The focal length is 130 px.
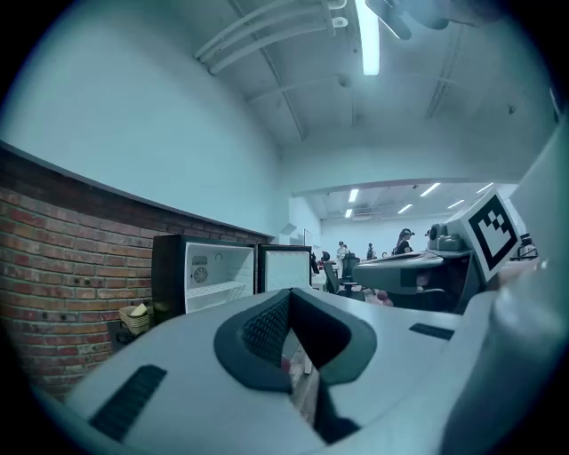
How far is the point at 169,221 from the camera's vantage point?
0.735 m

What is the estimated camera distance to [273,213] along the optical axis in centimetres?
193.8

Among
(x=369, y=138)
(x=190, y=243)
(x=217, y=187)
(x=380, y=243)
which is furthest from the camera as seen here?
(x=380, y=243)

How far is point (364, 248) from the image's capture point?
440.7 cm

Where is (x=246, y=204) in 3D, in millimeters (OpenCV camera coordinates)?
(-412, -222, 1365)

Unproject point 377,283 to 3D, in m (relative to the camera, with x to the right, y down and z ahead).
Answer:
(0.102, 0.065, 0.127)

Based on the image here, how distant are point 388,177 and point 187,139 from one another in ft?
7.639

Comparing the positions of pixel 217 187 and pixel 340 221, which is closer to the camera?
pixel 217 187

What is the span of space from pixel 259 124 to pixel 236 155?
0.836 metres

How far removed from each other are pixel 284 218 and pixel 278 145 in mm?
1401

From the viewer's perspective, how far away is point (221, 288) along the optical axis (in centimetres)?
56.5

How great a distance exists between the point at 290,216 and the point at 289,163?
0.959 meters

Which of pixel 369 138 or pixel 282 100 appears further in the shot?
pixel 369 138

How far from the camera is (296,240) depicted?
8.908ft

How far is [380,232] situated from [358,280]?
5.333 meters

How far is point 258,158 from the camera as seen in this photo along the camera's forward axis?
1596 mm

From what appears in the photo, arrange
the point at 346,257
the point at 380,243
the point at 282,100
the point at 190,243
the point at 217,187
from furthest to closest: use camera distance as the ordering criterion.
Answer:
the point at 380,243 → the point at 346,257 → the point at 282,100 → the point at 217,187 → the point at 190,243

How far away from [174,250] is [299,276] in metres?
0.709

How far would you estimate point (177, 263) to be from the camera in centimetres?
36.0

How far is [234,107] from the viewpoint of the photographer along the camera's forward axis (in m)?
1.123

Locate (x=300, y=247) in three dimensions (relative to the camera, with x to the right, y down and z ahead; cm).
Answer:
(10.1, 14.6, 89.7)

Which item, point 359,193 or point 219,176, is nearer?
point 219,176

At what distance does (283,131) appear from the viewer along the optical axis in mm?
1981
